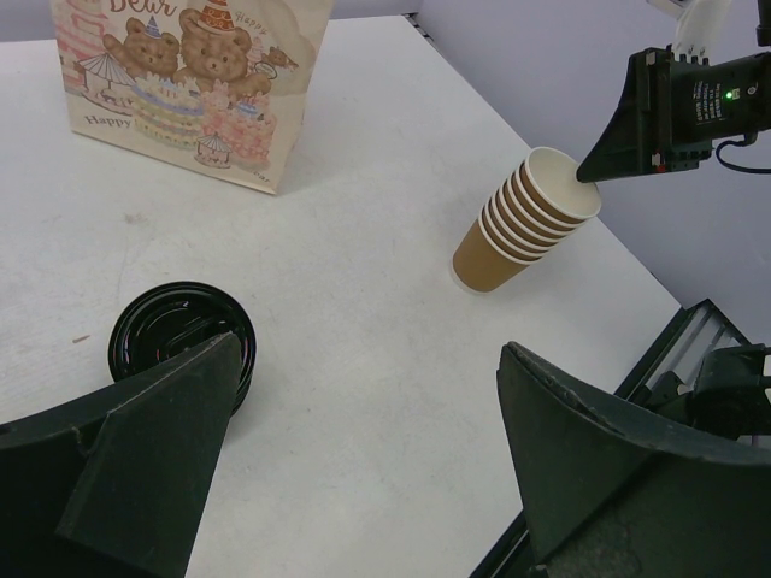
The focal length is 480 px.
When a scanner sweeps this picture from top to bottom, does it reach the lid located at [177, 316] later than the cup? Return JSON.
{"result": "yes"}
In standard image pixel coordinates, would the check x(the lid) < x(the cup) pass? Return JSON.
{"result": "yes"}
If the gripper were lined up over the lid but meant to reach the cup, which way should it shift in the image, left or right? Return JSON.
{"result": "right"}
